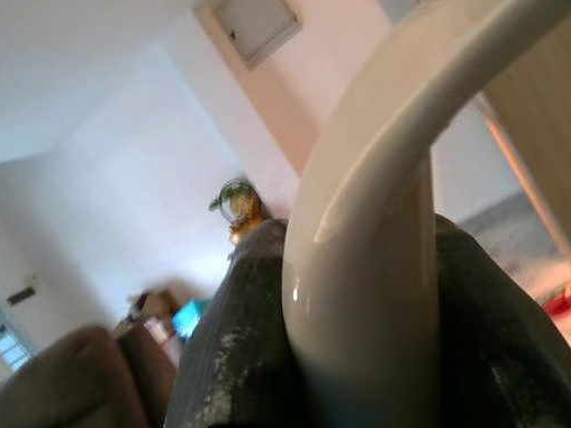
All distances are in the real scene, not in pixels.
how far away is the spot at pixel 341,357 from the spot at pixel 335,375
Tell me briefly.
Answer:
Straight line: 3 mm.
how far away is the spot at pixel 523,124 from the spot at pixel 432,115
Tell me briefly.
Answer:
Straight line: 820 mm.
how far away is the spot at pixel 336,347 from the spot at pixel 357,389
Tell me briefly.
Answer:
Straight line: 6 mm.
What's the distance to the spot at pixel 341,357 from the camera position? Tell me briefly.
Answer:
Roughly 60 mm from the viewpoint.
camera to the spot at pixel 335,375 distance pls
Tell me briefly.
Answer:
The spot at pixel 335,375 sits about 60 mm away.
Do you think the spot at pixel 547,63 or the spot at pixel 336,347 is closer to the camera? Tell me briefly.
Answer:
Pretty sure it's the spot at pixel 336,347.
